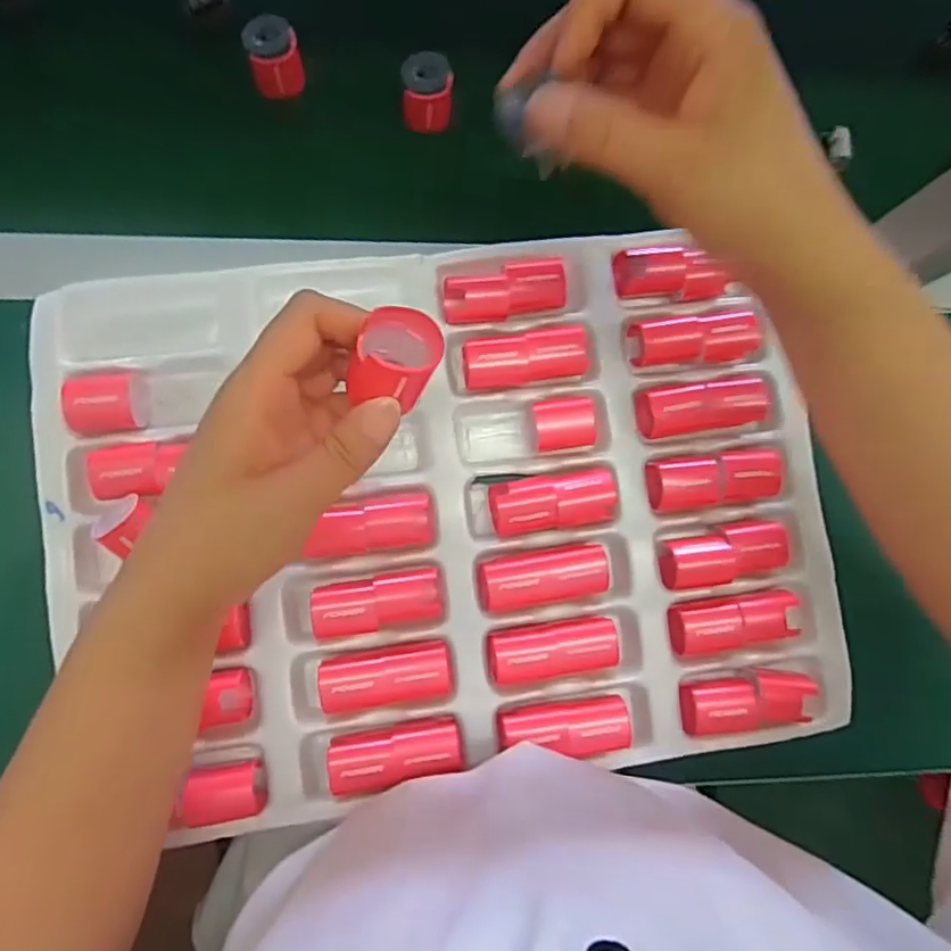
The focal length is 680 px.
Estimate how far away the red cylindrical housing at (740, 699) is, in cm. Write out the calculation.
Endpoints: (681, 713), (818, 690)
True size ≈ 8.1 cm
Size in pixels = sqrt((818 - 681)^2 + (713 - 690)^2) = 139 px
Distance from the camera = focal length * true size / size in pixels = 680 * 8.1 / 139 = 39.6 cm
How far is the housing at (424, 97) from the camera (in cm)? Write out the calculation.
Endpoints: (427, 51), (427, 134)
True size ≈ 5.2 cm
Size in pixels = 134 - 51 = 83 px
Distance from the camera = focal length * true size / size in pixels = 680 * 5.2 / 83 = 42.6 cm
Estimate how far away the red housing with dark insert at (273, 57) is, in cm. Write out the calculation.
Endpoints: (261, 14), (287, 99)
True size ≈ 5.5 cm
Size in pixels = sqrt((287 - 261)^2 + (99 - 14)^2) = 89 px
Distance from the camera = focal length * true size / size in pixels = 680 * 5.5 / 89 = 42.0 cm
